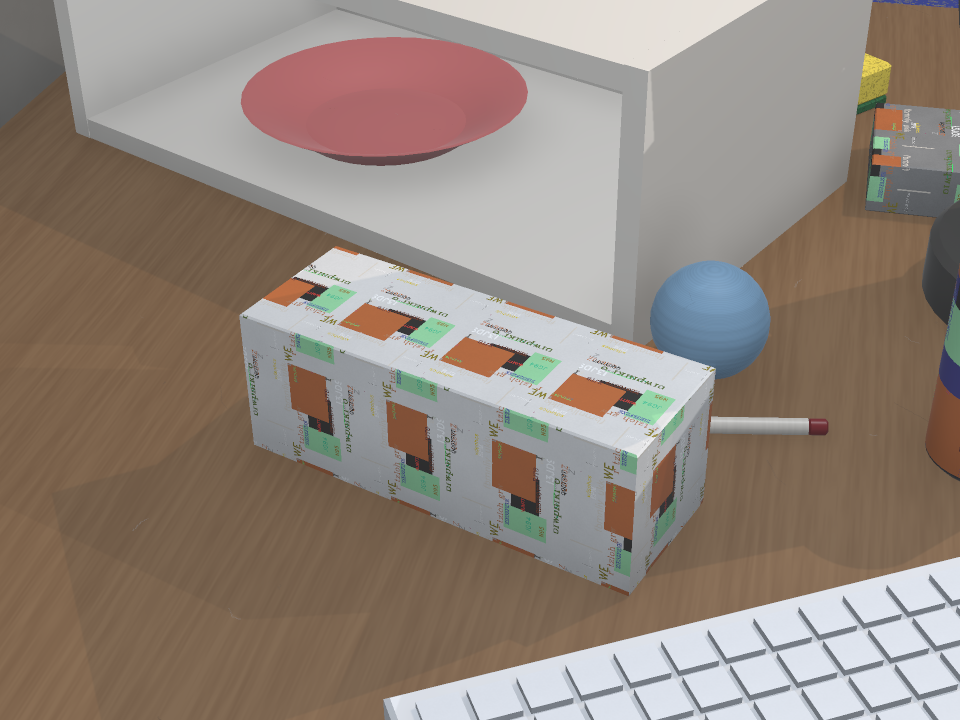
[INFO] straight-line distance the spot at pixel (790,115) to the plate at pixel (384,99): 0.278 meters
[INFO] the box at pixel (482,413) camera distance: 0.601 meters
[INFO] camera depth of the spot at pixel (383,294): 0.664 meters
[INFO] the spot at pixel (790,115) depth (from camera): 0.803 meters
